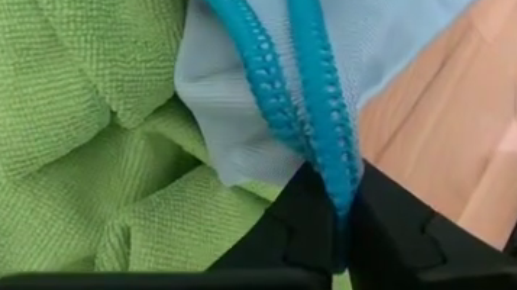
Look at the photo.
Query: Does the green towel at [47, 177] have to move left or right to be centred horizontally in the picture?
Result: right
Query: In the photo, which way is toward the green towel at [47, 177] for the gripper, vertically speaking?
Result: down
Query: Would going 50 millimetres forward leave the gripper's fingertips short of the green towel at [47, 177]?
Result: No.
